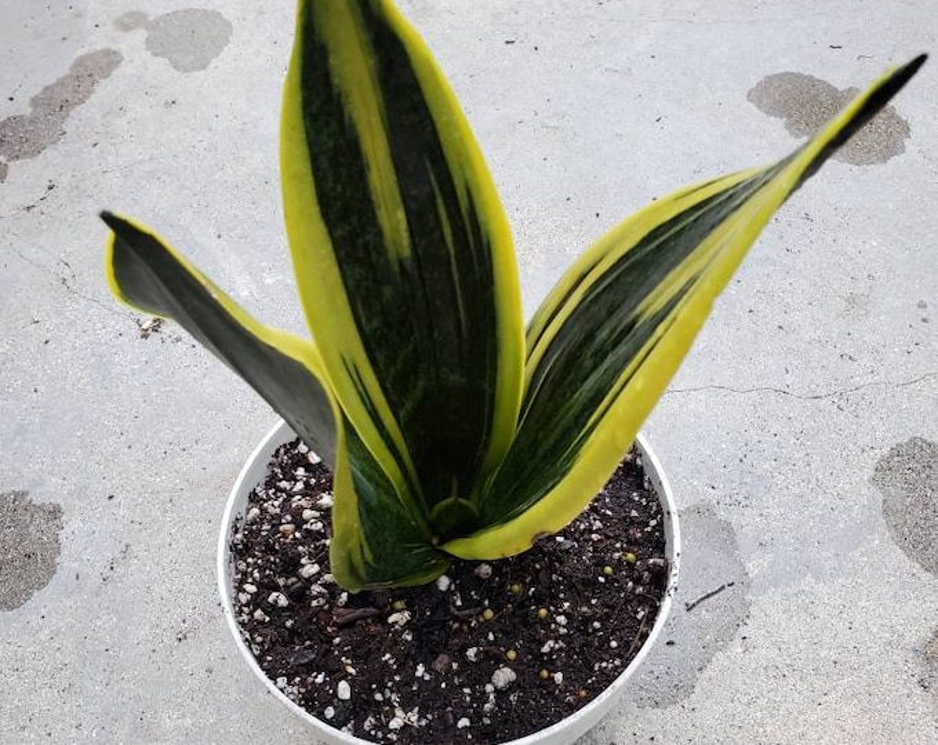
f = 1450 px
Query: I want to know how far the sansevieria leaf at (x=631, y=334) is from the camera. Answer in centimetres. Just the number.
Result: 44
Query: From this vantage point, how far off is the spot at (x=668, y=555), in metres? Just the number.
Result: 0.56
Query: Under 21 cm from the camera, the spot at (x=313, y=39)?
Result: no
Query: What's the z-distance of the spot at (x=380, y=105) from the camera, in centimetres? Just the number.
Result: 44
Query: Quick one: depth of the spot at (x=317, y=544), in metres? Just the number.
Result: 0.57
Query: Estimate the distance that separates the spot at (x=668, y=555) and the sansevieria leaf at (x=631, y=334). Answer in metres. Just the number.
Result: 0.15
